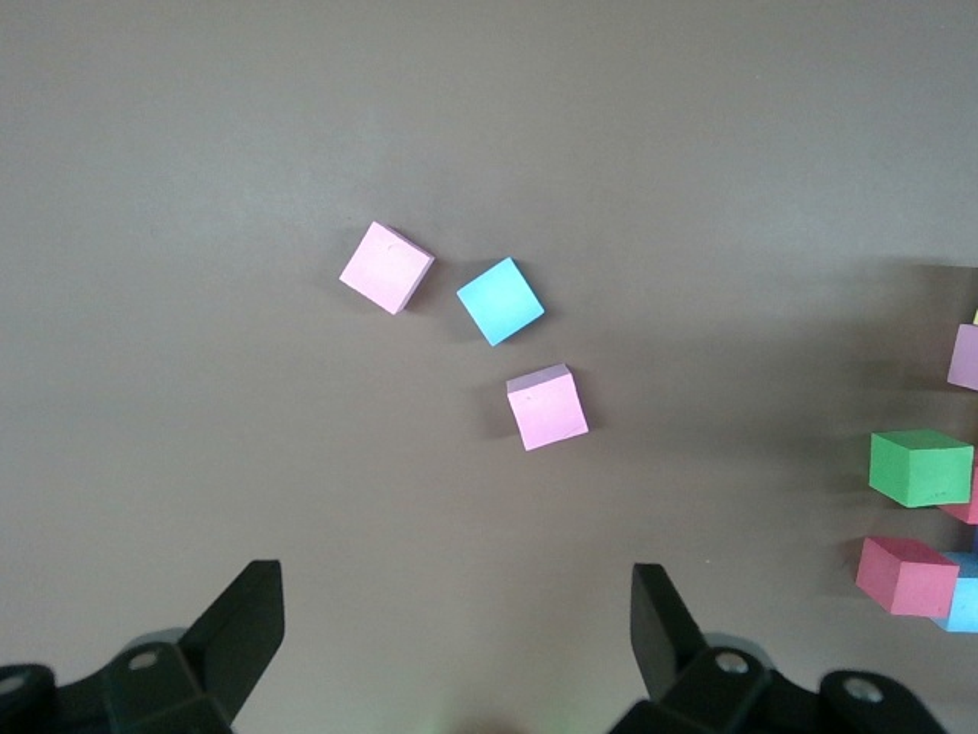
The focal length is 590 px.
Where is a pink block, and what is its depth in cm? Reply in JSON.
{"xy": [544, 401], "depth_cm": 56.3}
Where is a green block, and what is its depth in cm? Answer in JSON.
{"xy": [919, 467], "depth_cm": 57.1}
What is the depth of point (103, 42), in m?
0.555
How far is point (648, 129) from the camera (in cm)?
57.1
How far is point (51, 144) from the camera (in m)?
0.573
